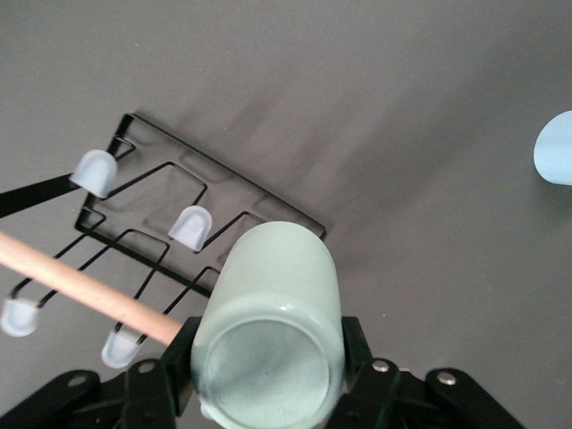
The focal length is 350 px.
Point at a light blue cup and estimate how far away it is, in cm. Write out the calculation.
Pixel: (556, 147)
Edge pixels: (552, 119), (552, 183)
Span in the image = 183 - 119 = 64 px
Real span ≈ 6.5 cm
Depth = focal length * real span / span in the image = 350 * 6.5 / 64 = 35.5 cm
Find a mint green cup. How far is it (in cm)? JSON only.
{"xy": [269, 323], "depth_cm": 12.0}
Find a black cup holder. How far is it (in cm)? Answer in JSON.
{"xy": [219, 183], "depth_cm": 34.8}
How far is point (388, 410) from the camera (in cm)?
9.1
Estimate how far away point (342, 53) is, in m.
0.322
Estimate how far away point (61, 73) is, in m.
0.313
